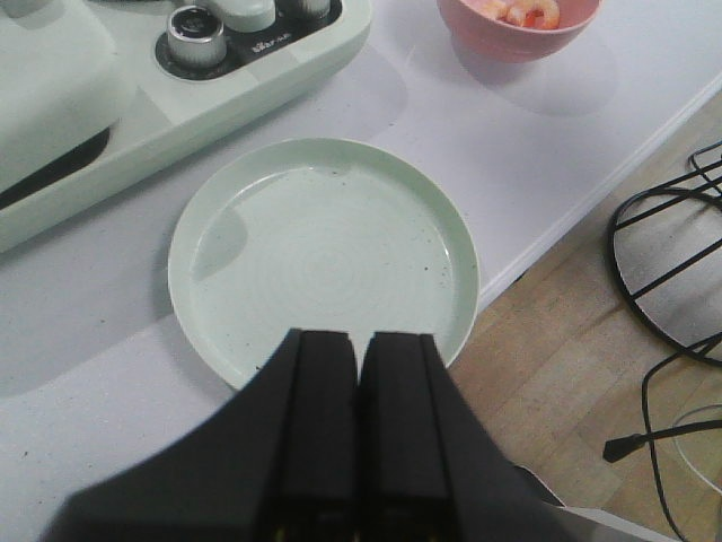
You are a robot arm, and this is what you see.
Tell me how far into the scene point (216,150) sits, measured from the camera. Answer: 0.383 m
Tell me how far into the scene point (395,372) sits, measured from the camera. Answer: 0.098 m
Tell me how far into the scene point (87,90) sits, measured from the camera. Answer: 0.263 m
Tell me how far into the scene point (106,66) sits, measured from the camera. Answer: 0.265 m
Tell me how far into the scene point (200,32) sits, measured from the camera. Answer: 0.324 m
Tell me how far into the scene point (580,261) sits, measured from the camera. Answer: 1.318 m
